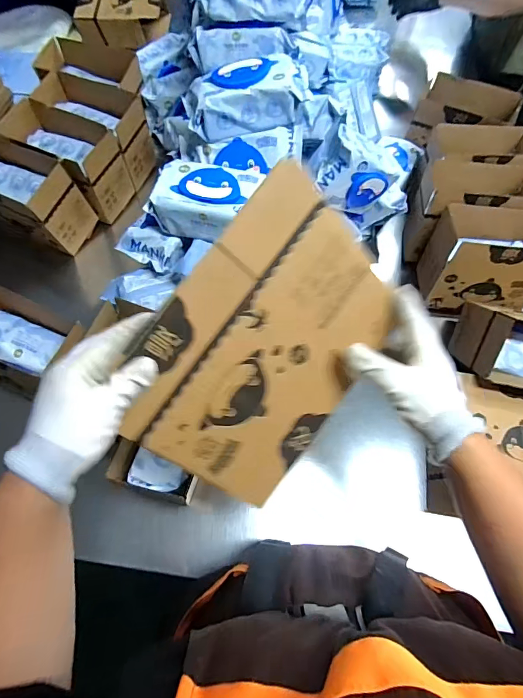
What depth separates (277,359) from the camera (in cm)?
39.8

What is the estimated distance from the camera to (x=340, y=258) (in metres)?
0.390

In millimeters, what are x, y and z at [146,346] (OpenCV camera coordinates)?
(-99, -2, 343)

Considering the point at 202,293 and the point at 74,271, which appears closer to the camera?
the point at 202,293

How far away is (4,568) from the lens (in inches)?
11.08

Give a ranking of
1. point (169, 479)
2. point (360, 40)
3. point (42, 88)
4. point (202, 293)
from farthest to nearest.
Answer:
point (360, 40)
point (42, 88)
point (169, 479)
point (202, 293)

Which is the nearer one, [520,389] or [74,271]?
[520,389]

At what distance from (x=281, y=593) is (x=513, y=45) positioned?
1.396 meters

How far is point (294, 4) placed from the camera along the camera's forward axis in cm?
67.4

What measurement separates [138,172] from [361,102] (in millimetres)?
511

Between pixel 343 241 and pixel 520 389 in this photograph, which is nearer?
pixel 343 241

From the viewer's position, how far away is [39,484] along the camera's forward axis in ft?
0.935

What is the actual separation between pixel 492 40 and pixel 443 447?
1383mm

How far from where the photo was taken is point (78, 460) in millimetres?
299

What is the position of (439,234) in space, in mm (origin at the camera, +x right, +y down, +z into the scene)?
(322, -207, 723)

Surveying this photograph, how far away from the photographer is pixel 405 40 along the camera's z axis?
1.793 meters

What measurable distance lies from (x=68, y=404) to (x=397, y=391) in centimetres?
28.3

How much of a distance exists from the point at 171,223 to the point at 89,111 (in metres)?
0.399

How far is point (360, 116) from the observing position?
35.04 inches

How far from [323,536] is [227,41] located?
3.109 feet

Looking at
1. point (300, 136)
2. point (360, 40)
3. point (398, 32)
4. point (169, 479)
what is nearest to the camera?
point (169, 479)

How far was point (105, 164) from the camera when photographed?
751 millimetres

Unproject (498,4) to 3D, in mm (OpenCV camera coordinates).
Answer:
(551, -801, 930)
